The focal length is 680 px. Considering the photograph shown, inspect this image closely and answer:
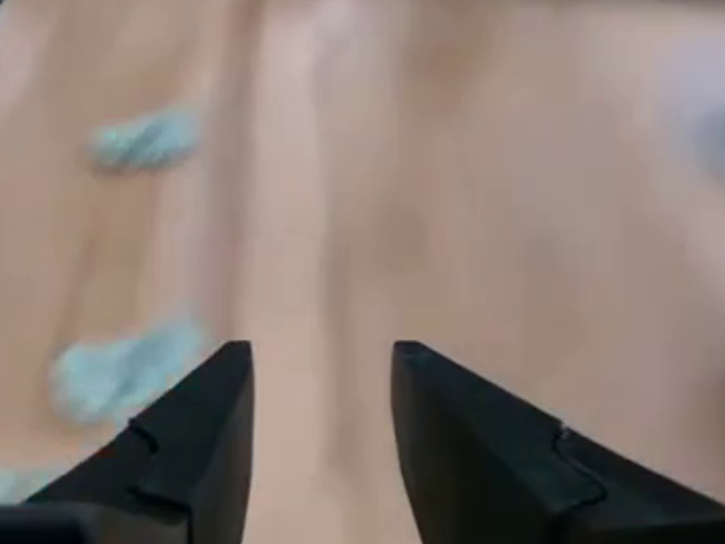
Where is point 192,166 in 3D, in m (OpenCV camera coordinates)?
(-0.091, -0.056, 0.355)

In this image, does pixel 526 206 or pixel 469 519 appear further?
pixel 526 206

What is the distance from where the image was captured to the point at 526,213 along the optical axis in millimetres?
382

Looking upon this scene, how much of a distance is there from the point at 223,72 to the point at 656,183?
0.875 ft

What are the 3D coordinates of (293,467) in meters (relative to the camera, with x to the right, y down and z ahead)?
(-0.026, 0.072, 0.252)

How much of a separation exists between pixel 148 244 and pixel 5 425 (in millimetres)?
107

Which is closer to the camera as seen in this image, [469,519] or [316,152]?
[469,519]

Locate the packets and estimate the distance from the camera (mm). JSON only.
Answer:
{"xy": [127, 370], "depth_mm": 260}

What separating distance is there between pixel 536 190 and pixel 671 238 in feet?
0.237

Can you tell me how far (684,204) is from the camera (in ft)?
1.361

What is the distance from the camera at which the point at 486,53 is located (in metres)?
0.500

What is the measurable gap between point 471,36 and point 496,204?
18.9cm

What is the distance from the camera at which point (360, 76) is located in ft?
1.469

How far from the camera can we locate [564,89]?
48.4 cm

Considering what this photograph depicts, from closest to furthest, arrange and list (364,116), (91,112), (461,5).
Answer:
1. (91,112)
2. (364,116)
3. (461,5)

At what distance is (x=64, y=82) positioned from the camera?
385 mm

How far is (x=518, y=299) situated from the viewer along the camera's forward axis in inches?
13.25

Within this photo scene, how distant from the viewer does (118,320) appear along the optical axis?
27.9cm
